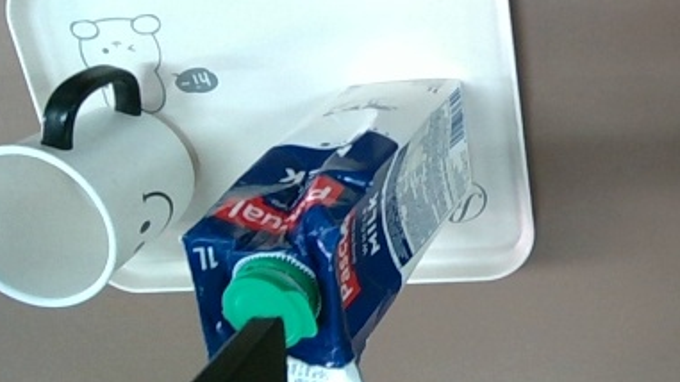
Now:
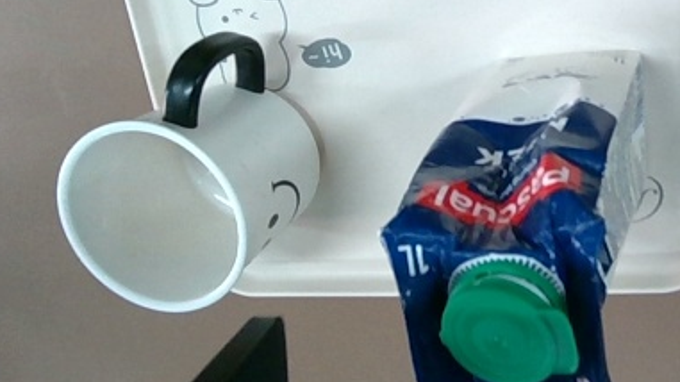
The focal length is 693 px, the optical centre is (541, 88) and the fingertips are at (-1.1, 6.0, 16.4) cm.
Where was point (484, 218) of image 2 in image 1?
[270, 226]
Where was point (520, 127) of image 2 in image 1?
[324, 151]
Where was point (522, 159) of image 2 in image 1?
[311, 179]
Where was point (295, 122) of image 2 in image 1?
[169, 140]
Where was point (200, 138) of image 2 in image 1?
[75, 158]
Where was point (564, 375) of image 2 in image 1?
[310, 338]
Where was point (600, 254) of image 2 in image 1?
[349, 250]
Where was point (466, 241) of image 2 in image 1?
[245, 243]
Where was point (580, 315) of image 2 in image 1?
[324, 295]
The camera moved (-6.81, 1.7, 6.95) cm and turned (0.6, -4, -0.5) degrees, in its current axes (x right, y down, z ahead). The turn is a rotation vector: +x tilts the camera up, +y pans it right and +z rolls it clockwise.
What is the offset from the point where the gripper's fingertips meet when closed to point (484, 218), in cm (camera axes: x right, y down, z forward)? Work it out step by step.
Match in image 1: (270, 226)
Lens distortion: small
Corrected for the turn = (270, 226) rotated by (-0.6, 4, 0.5) degrees = (323, 228)
Parallax in x = 323 - 484 = -161 px
Pixels from centre = 323 - 541 = -218 px
Depth = (focal length * move right - pixels from centre * move ahead) / parallax = (693 * (-6.81) - (-218) * 6.95) / (-161) = (-4719.33 - (-1515.1)) / (-161) = -3204.23 / (-161) = 19.9 cm
Right of the camera = (x - centre x) * depth / focal length = (484 - 541) * 19.9 / 693 = -1.6 cm
Down from the camera = (y - centre y) * depth / focal length = (218 - 88) * 19.9 / 693 = 3.7 cm
From the fingertips = (right, down, depth) - fingertips = (-1.6, 3.7, 19.9) - (-1.1, 6.0, 16.4) = (-0.5, -2.3, 3.5) cm
Between the fingers? no
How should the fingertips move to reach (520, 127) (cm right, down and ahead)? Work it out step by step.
Match in image 1: (324, 151)
Lens distortion: small
Corrected for the turn = (324, 151) rotated by (-0.6, 4, 0.5) degrees = (375, 155)
Parallax in x = 375 - 520 = -145 px
Pixels from centre = 375 - 541 = -166 px
Depth = (focal length * move right - pixels from centre * move ahead) / parallax = (693 * (-6.81) - (-166) * 6.95) / (-145) = (-4719.33 - (-1153.7)) / (-145) = -3565.63 / (-145) = 24.6 cm
Right of the camera = (x - centre x) * depth / focal length = (520 - 541) * 24.6 / 693 = -0.7 cm
Down from the camera = (y - centre y) * depth / focal length = (127 - 88) * 24.6 / 693 = 1.4 cm
From the fingertips = (right, down, depth) - fingertips = (-0.7, 1.4, 24.6) - (-1.1, 6.0, 16.4) = (0.4, -4.6, 8.2) cm
Between the fingers? no
